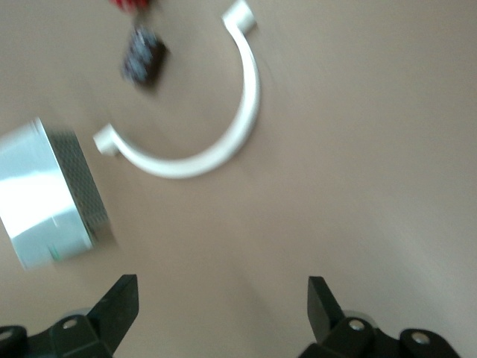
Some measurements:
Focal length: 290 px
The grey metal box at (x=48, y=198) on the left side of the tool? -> Yes
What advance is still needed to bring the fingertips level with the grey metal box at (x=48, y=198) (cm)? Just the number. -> 13.4
